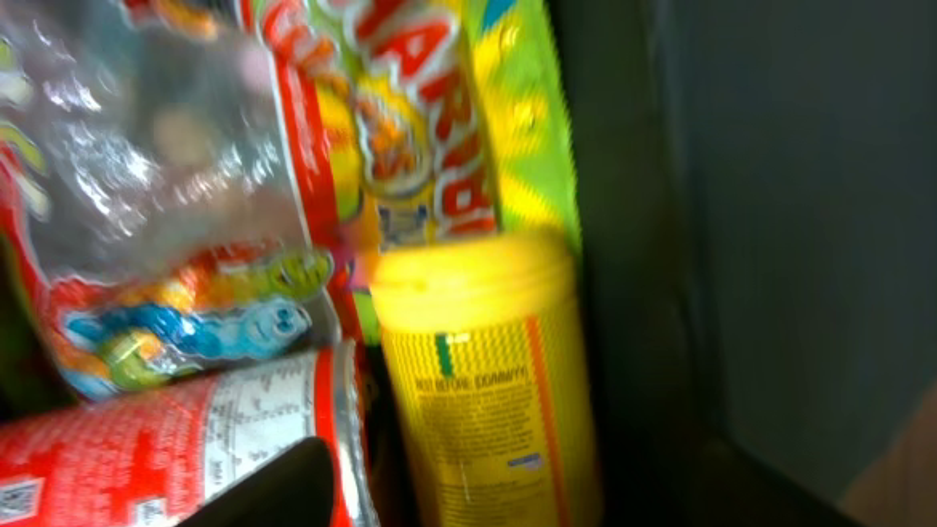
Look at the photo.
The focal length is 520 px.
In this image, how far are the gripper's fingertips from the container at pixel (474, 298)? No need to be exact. 4 centimeters
